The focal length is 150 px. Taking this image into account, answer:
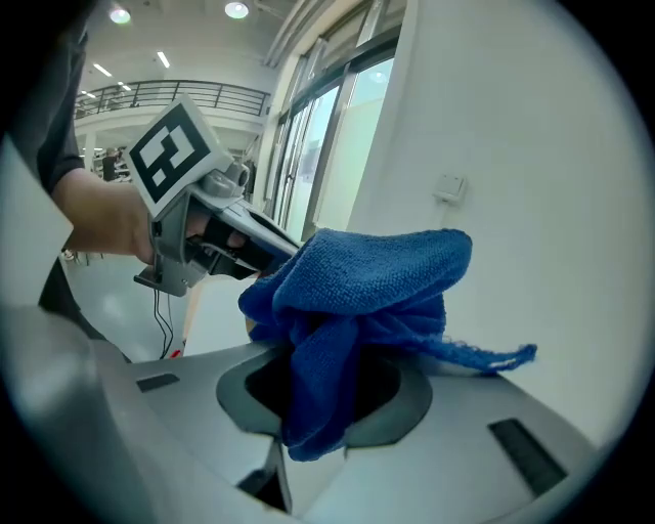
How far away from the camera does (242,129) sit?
125.36 inches

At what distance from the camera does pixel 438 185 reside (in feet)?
1.237

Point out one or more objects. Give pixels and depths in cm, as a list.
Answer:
- bunched blue cloth (359, 288): 6.3 cm

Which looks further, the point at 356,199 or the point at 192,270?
the point at 356,199

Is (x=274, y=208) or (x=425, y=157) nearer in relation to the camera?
(x=425, y=157)

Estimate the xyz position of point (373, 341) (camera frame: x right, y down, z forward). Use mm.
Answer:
(25, 45, 75)

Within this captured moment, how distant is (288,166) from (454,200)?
2.495 meters

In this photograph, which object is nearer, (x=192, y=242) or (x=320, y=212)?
(x=192, y=242)

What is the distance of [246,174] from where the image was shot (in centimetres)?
14.0

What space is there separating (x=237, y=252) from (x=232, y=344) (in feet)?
1.123

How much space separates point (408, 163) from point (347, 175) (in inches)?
34.87

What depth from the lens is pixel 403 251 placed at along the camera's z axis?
0.070m

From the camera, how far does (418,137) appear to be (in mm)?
420

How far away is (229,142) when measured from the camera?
12.228 feet

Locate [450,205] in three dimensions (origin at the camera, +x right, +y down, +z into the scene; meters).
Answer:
(0.371, -0.158, 0.375)

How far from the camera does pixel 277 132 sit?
9.854ft

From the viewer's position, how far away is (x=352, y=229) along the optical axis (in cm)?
70.3

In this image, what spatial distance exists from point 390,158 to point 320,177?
1.135 m
